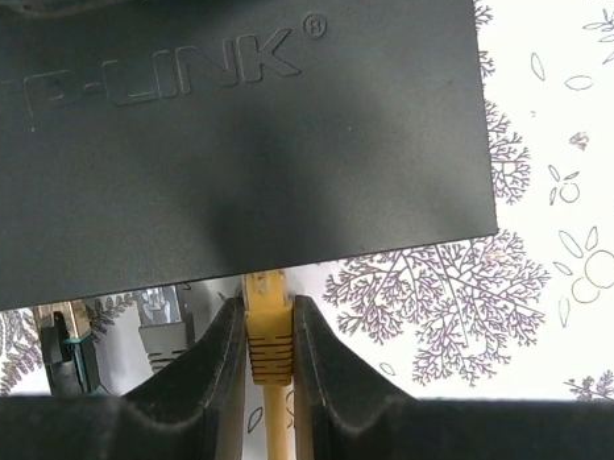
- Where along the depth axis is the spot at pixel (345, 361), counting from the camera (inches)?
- 3.8 in.
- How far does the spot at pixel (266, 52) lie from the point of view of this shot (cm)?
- 11.9 cm.
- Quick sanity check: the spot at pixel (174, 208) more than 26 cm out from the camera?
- Nope.
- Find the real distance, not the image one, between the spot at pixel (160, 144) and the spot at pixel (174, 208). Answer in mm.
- 15 mm.
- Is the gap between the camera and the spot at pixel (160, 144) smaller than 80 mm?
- Nope.
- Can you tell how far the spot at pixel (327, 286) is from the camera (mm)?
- 151 mm.
